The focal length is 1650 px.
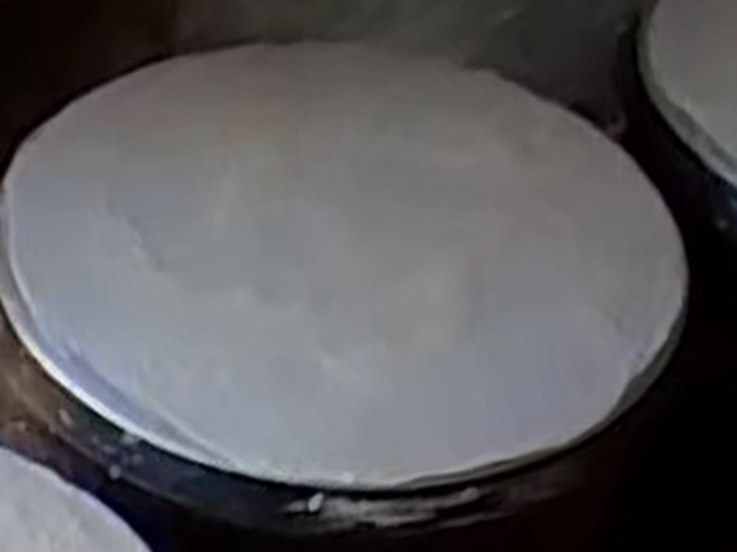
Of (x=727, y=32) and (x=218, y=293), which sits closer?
(x=218, y=293)

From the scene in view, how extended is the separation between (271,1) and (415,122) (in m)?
0.555

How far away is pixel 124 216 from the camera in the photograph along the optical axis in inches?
35.89

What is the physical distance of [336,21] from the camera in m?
1.544

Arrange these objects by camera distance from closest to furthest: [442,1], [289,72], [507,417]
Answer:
1. [507,417]
2. [289,72]
3. [442,1]

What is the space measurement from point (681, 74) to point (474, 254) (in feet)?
0.810

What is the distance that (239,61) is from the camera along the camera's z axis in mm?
1059

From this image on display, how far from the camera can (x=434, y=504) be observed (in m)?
0.797

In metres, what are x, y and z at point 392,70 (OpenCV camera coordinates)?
(0.015, -0.132, 1.069)

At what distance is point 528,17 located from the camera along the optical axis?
1511 mm

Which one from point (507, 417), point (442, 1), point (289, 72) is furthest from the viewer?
point (442, 1)

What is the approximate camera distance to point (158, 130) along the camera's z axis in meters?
0.980

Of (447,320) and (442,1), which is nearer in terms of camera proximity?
(447,320)

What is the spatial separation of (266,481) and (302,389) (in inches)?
2.31

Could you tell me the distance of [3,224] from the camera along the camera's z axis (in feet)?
2.898

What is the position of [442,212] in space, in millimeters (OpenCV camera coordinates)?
(41, -36, 940)

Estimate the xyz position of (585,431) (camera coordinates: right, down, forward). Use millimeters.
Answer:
(107, 78, 832)

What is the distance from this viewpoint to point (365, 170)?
95.9 cm

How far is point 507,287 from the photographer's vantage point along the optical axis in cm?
90.1

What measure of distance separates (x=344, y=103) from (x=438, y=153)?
0.248ft

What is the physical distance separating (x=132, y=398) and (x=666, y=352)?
280 millimetres

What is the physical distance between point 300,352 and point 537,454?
0.424 feet

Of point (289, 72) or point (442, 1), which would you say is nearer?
point (289, 72)
